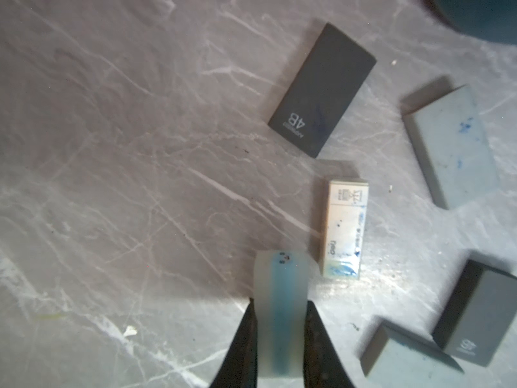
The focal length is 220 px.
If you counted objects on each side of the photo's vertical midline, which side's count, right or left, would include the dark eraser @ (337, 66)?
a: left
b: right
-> b
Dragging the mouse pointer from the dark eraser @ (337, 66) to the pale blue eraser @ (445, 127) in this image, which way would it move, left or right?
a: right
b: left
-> a
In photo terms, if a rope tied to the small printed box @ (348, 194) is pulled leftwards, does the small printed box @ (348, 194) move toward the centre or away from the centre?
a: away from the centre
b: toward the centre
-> b
